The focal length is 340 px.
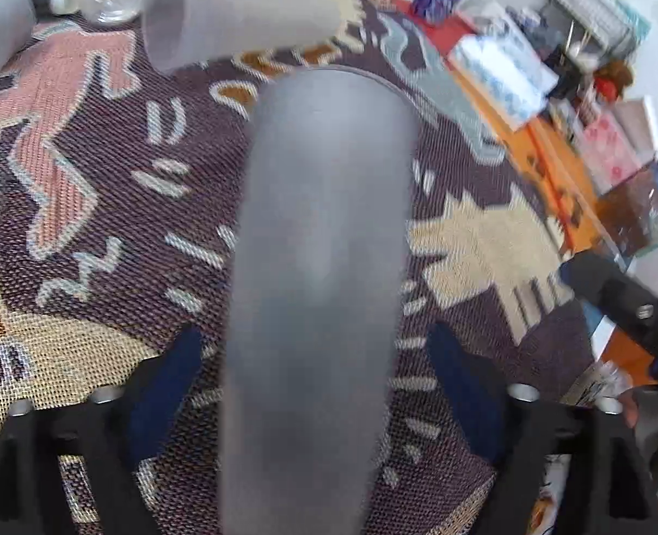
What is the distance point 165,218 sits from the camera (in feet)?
0.519

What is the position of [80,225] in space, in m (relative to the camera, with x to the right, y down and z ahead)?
(-0.126, -0.018, 0.136)

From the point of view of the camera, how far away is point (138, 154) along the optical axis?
0.162 m

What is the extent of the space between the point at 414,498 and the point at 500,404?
13.3 centimetres

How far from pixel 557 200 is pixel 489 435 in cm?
42.3

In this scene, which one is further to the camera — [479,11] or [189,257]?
[479,11]

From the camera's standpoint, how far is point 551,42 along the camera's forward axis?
1.621 ft

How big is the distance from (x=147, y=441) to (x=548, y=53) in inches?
33.60

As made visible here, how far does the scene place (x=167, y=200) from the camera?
161mm

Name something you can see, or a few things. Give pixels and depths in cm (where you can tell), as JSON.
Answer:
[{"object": "woven blanket", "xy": [58, 225], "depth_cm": 12.9}, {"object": "frosted cup", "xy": [319, 302]}]

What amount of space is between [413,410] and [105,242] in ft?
0.623

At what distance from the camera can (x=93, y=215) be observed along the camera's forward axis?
0.462 ft

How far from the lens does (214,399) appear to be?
5.52 inches

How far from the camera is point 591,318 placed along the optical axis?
0.298 m

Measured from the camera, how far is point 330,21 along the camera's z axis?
23.4 centimetres

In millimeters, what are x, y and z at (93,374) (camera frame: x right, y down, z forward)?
(-105, 51, 118)

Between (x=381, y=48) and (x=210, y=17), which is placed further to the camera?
(x=381, y=48)

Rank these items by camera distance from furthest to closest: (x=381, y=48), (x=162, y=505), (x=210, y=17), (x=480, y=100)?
(x=480, y=100) > (x=381, y=48) > (x=210, y=17) > (x=162, y=505)
